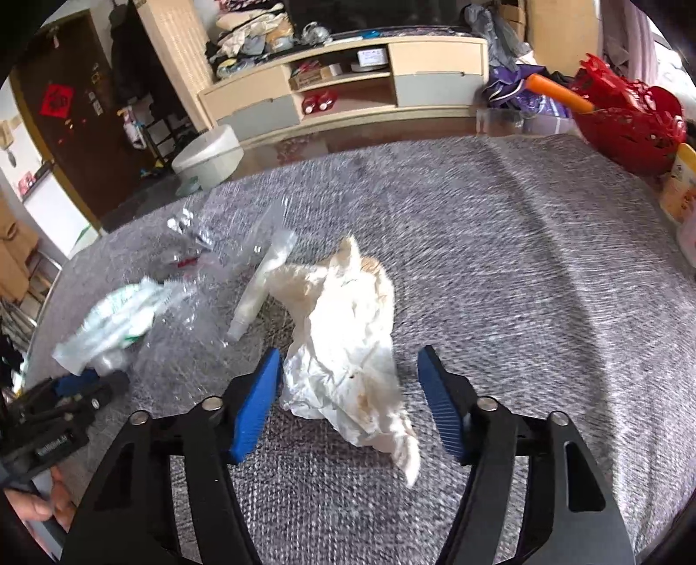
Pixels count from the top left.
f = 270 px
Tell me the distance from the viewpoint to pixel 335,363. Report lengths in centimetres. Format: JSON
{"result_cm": 11.0}

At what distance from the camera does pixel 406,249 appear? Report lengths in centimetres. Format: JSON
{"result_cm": 16.8}

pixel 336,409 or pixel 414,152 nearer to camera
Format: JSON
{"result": "pixel 336,409"}

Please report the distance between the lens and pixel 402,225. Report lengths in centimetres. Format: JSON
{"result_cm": 18.2}

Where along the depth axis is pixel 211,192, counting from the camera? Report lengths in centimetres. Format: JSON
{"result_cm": 27.6}

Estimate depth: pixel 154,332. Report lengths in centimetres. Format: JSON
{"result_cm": 17.4}

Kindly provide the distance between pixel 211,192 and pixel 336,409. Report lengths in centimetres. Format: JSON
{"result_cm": 28.5}

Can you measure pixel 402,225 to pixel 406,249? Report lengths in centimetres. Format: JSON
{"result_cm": 2.3}

